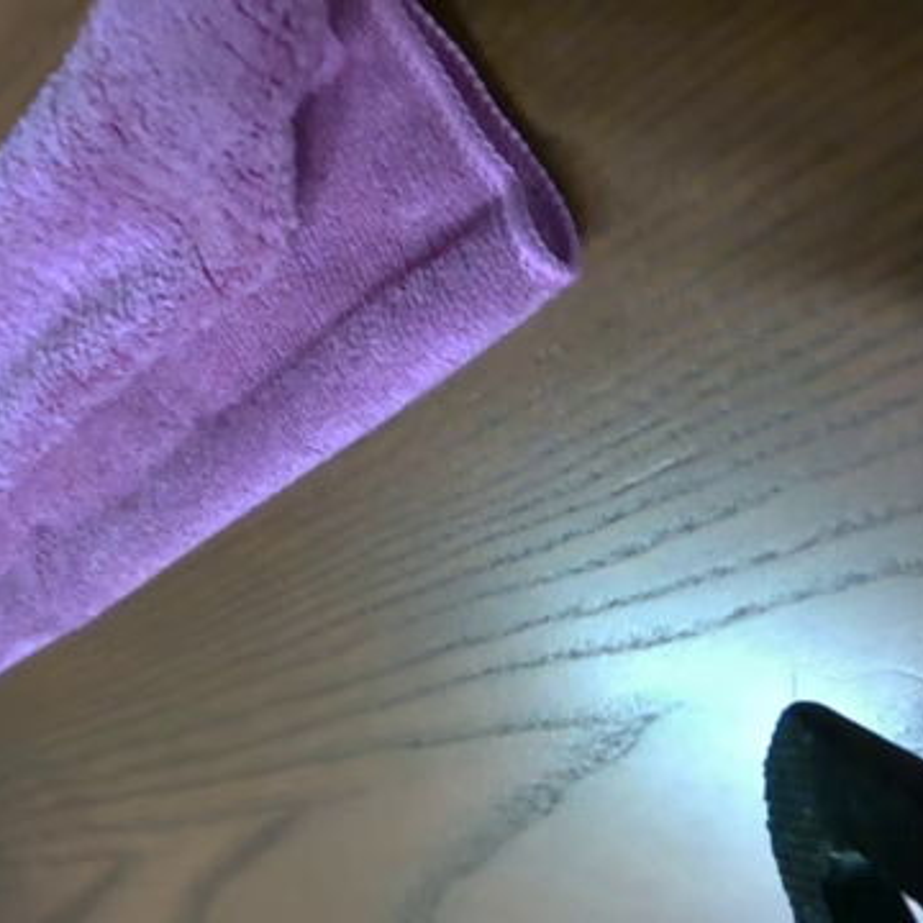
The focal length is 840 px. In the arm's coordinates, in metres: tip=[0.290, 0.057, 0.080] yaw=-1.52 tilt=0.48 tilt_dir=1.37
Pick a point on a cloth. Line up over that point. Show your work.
Cloth: pixel (257, 229)
Spot straight below the gripper: (560, 504)
Gap right in the picture: about -0.061 m
Gap up in the picture: about 0.055 m
Picture right, in the arm's axes = (cos(yaw), sin(yaw)) = (cos(-1.52), sin(-1.52)) = (0.051, -0.999)
Picture up, in the arm's axes = (-sin(yaw), cos(yaw)) = (0.999, 0.051)
Move = gap right * picture right + gap up * picture up = -0.061 * (0.051, -0.999) + 0.055 * (0.999, 0.051) = (0.052, 0.064) m
New position = tip + move = (0.290, 0.057) + (0.052, 0.064) = (0.342, 0.121) m
Length of the move = sqrt(0.052^2 + 0.064^2) = 0.082 m
Lined up before moving (within 0.02 m)? 0.082 >= 0.02, so no
